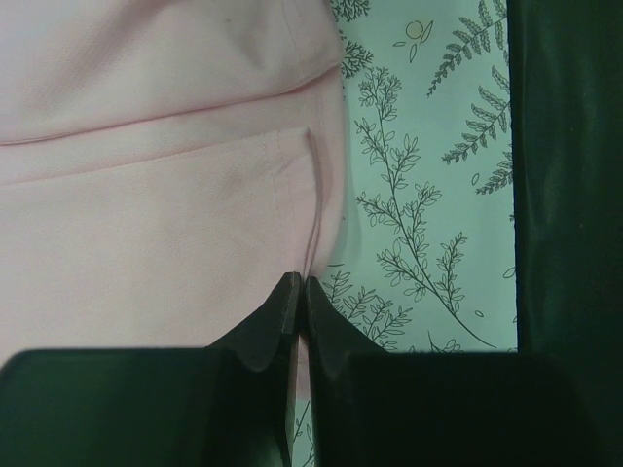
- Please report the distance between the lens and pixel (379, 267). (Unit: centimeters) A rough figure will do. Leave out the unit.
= 17
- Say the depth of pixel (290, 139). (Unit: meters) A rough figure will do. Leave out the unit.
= 0.16
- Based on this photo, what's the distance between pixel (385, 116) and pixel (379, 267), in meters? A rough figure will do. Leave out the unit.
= 0.06
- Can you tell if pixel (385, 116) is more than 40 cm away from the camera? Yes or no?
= no
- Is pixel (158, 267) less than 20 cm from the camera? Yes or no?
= yes
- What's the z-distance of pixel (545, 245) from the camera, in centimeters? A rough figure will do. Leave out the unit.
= 16
